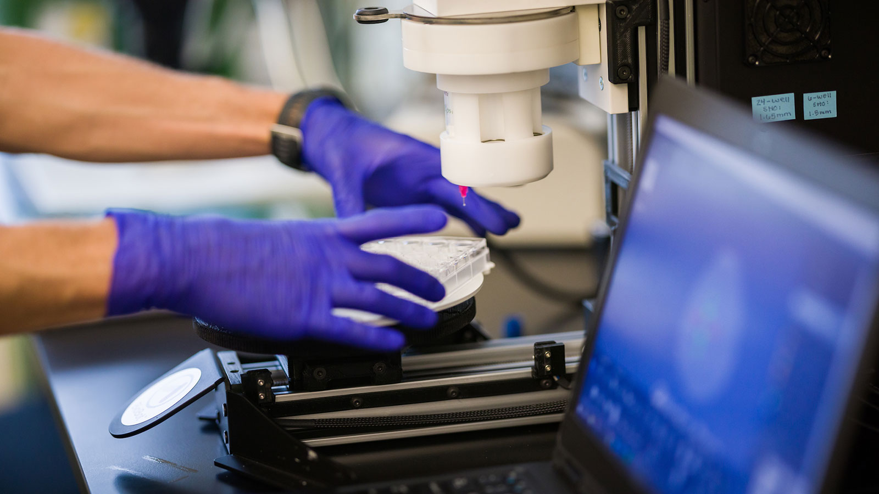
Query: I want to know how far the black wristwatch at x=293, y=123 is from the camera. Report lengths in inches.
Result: 41.5 inches.
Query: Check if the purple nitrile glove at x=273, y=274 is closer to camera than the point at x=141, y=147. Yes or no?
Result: Yes.
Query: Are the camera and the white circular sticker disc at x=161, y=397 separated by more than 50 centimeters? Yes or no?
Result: Yes.
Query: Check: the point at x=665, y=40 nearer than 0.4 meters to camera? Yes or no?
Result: No.
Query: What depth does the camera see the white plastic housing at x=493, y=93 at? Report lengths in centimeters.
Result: 84.7 centimeters.
